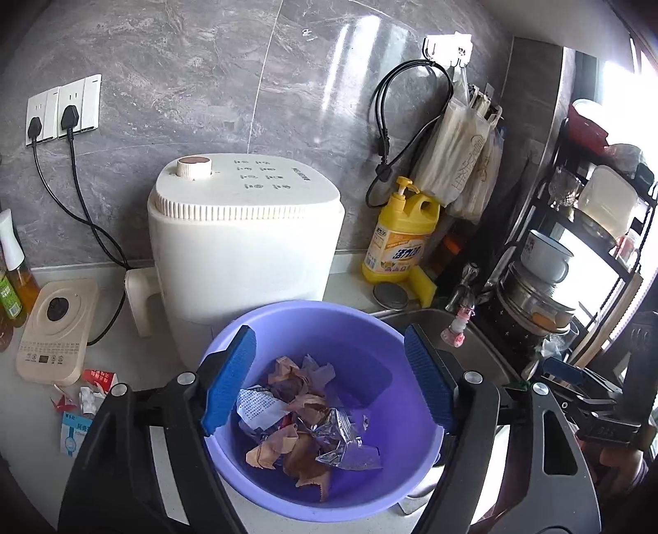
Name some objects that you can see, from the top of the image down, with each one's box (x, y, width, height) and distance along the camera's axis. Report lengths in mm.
white plastic bag: [411, 71, 89, 135]; 448 mm
white plastic bag: [447, 128, 57, 95]; 518 mm
white air fryer: [125, 154, 220, 216]; 185 mm
yellow detergent bottle: [362, 176, 78, 107]; 484 mm
metal faucet: [445, 262, 34, 52]; 458 mm
yellow sponge: [407, 265, 30, 43]; 541 mm
purple plastic basin: [206, 301, 237, 221]; 255 mm
crumpled brown paper: [268, 355, 67, 47]; 255 mm
crumpled brown paper: [288, 394, 41, 32]; 227 mm
silver foil wrapper: [310, 407, 72, 64]; 181 mm
crumpled brown paper: [246, 424, 52, 46]; 175 mm
crumpled brown paper: [283, 433, 48, 69]; 180 mm

